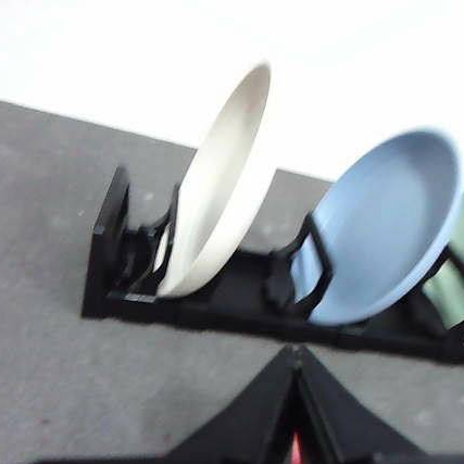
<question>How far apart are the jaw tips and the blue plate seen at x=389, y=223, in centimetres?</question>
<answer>35 centimetres.</answer>
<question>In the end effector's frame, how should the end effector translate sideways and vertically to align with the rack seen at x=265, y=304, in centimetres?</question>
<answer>3 centimetres to the left, 13 centimetres down.</answer>
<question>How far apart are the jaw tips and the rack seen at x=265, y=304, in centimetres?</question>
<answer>33 centimetres.</answer>
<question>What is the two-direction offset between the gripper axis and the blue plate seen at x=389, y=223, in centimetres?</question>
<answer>9 centimetres to the right, 5 centimetres down.</answer>
